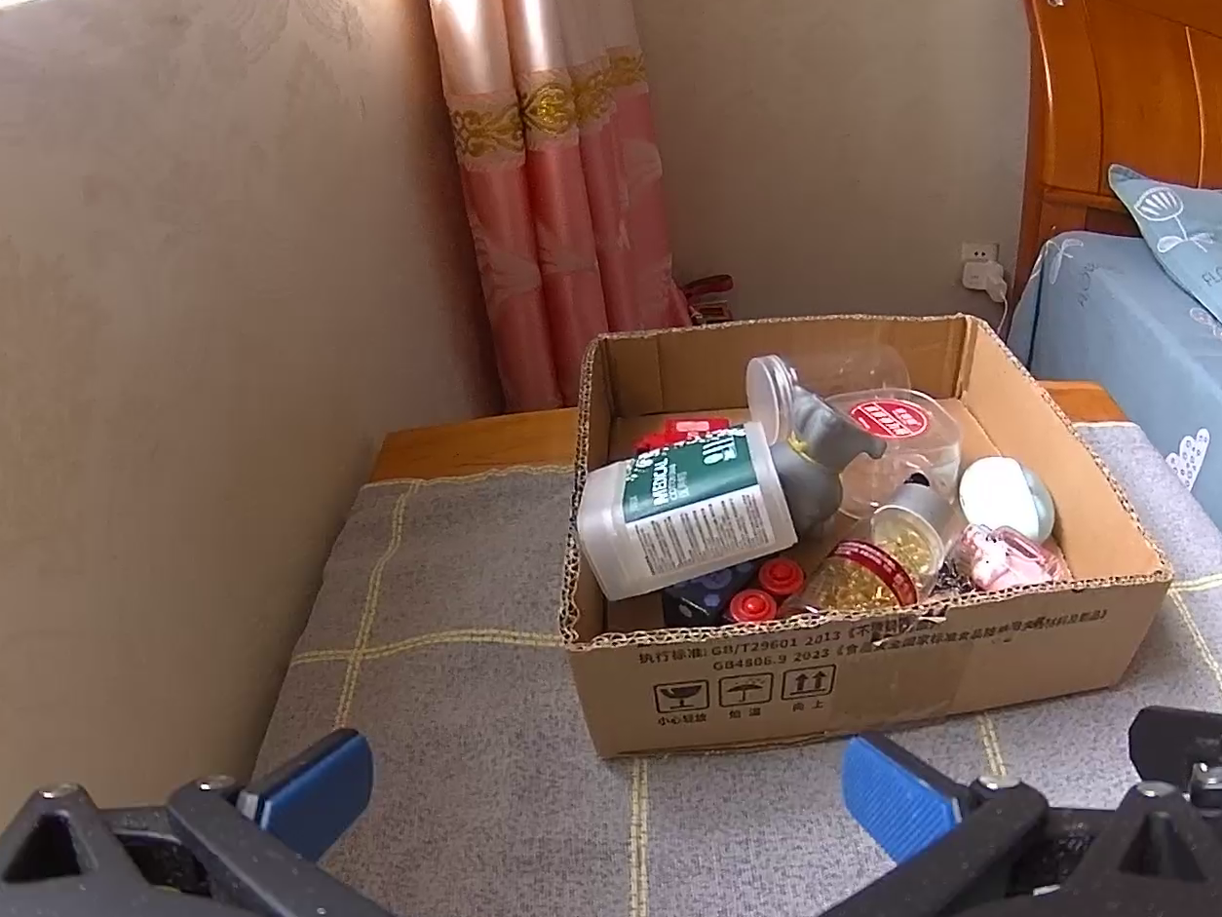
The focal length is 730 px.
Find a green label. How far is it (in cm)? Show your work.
Position in the image: (705, 467)
Edge pixels: (624, 491), (748, 453)
Size in pixels = sqrt((748 - 624)^2 + (491 - 453)^2) = 130 px
Real size: about 5.3 cm
Depth = focal length * real size / size in pixels = 730 * 5.3 / 130 = 29.8 cm
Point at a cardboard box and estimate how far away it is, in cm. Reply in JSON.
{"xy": [808, 677], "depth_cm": 26.1}
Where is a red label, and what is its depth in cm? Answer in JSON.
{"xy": [905, 422], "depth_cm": 35.3}
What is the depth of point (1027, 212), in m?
1.065
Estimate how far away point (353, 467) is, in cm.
48.2
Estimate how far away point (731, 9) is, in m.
0.980
